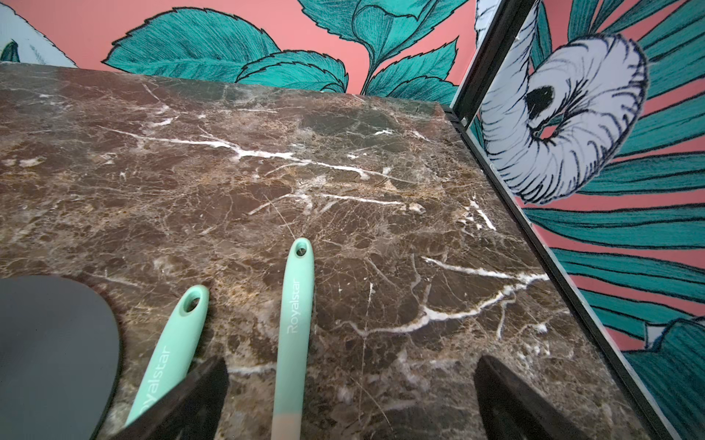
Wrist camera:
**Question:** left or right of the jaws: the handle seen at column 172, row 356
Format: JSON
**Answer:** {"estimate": "left"}

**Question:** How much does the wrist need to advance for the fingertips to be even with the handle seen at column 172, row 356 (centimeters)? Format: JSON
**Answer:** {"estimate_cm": 3}

